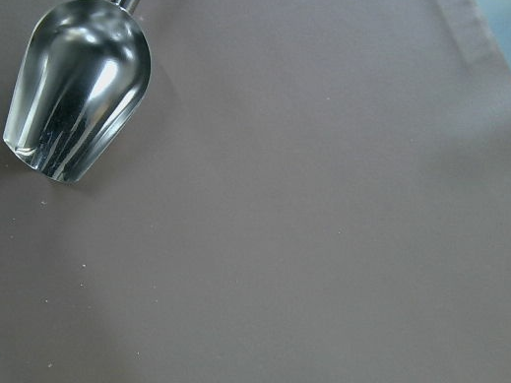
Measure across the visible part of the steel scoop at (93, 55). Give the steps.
Real span ≈ 9.4 cm
Edges: (31, 34), (150, 74)
Span in pixels = √((150 − 31)² + (74 − 34)²) = 126 px
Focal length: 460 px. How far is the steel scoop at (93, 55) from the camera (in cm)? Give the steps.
Distance from the camera = focal length × real span ÷ span in pixels = 460 × 9.4 ÷ 126 = 34.3 cm
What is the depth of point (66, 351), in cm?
38.2
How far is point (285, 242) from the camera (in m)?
0.39
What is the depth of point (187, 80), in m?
0.39
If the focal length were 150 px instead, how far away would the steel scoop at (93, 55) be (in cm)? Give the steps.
Distance from the camera = focal length × real span ÷ span in pixels = 150 × 9.4 ÷ 126 = 11.2 cm
